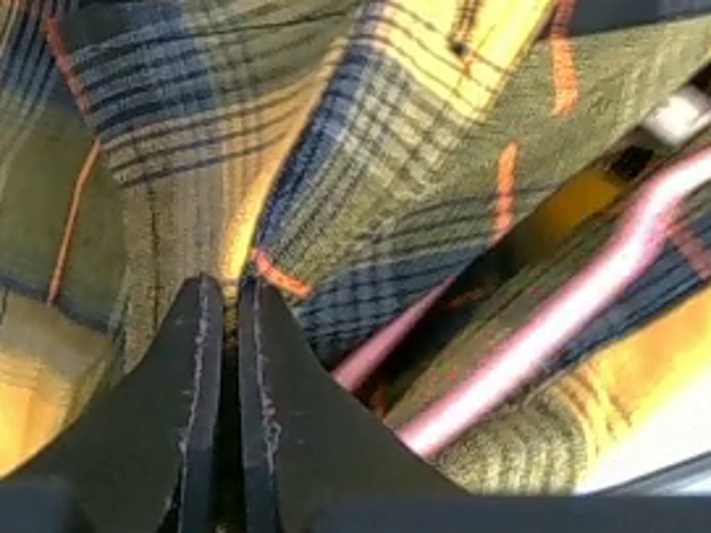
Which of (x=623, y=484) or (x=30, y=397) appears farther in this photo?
(x=623, y=484)

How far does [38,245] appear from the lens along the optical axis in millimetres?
295

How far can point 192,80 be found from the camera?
0.159 metres

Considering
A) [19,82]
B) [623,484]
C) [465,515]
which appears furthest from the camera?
[623,484]

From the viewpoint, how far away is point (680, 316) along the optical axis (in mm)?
180

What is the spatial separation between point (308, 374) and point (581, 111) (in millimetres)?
86

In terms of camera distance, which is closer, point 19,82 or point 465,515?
point 465,515

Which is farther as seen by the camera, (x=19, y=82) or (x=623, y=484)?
(x=623, y=484)

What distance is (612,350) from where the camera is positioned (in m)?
0.175

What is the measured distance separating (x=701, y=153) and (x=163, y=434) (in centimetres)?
11.5

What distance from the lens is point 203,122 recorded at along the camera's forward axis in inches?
6.15

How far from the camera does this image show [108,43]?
0.535ft

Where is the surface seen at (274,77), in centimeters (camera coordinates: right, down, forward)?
(-1.3, -2.9, 15.6)

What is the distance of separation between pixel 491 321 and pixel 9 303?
0.188 meters

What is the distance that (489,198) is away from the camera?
16.8cm

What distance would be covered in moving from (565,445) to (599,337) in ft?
0.061

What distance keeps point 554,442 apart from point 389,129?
5.9cm

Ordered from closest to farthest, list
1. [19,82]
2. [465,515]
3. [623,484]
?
[465,515] → [19,82] → [623,484]

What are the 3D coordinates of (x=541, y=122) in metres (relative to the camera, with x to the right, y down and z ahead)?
(0.030, -0.024, 0.170)

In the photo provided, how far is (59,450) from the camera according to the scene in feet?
0.288

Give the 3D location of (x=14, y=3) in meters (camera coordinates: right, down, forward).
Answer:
(-0.097, -0.075, 0.279)

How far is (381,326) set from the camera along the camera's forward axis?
167mm

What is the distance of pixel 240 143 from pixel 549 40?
0.055 metres
